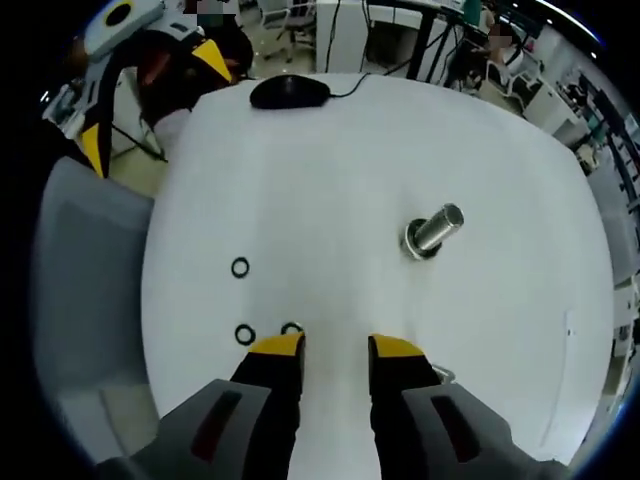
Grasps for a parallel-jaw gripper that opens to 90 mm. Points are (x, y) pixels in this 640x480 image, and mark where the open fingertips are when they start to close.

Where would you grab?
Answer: [[412, 204], [453, 260]]

